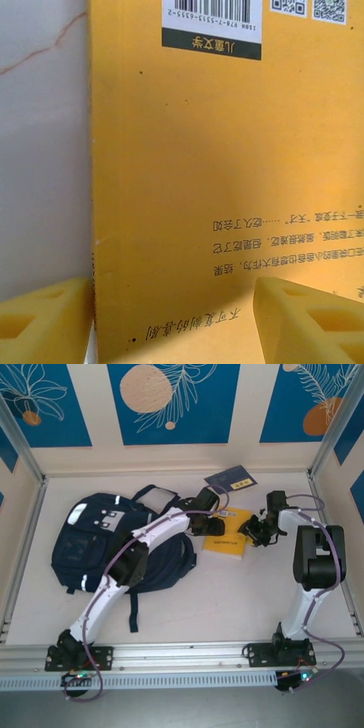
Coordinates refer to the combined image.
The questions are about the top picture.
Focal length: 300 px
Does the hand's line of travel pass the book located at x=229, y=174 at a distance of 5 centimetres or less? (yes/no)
yes
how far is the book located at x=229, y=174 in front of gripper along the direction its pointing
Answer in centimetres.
1.9 centimetres ahead.
